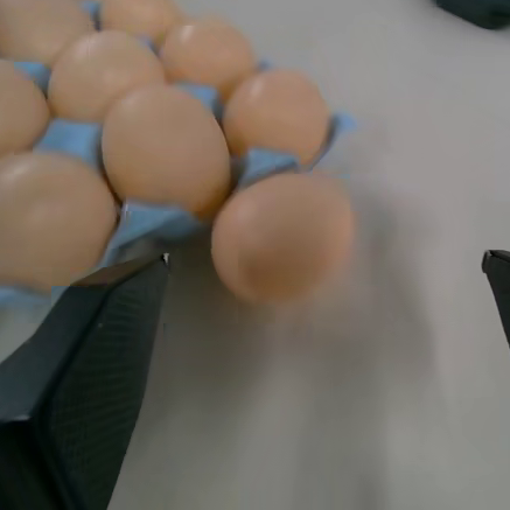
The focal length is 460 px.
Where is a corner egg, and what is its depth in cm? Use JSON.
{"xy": [104, 65], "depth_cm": 14.6}
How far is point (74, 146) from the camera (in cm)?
13.6
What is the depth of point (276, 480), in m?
0.110
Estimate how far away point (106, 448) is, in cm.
6.8
